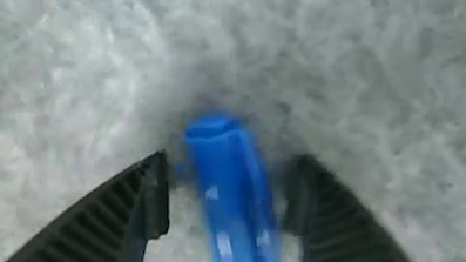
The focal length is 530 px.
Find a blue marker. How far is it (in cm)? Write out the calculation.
Pixel: (229, 169)
Opposite edges: (212, 248), (276, 234)
Apparent size = √((276 - 212)² + (248 - 234)²) = 66 px
Real size ≈ 1.5 cm
Distance from the camera = focal length × real size / apparent size = 530 × 1.5 / 66 = 12.0 cm
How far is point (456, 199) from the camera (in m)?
0.13
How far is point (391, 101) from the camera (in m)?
0.12
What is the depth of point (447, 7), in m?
0.12
